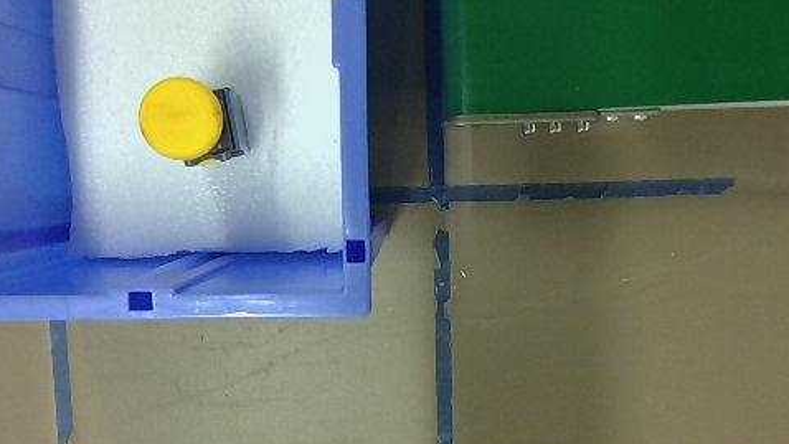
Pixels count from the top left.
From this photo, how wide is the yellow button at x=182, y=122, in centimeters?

3.9

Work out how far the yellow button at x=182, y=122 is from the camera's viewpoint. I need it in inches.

14.2

